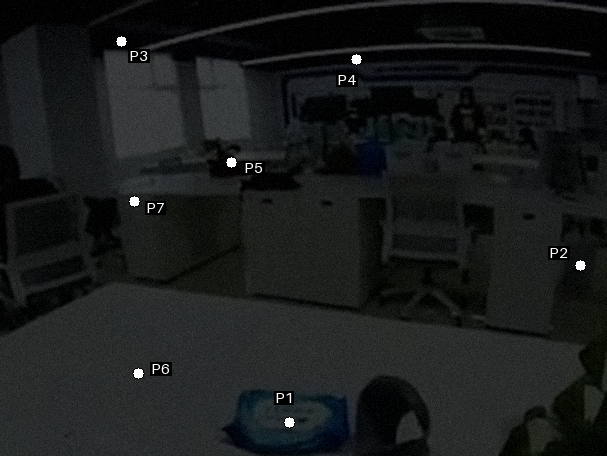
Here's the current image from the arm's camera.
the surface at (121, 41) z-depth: 5.39 m.
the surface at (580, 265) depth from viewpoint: 3.38 m.
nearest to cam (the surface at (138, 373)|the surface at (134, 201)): The surface at (138, 373).
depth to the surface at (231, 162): 4.10 m.
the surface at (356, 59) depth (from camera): 6.69 m.
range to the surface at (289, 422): 0.60 m.
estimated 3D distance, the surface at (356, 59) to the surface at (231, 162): 3.61 m.
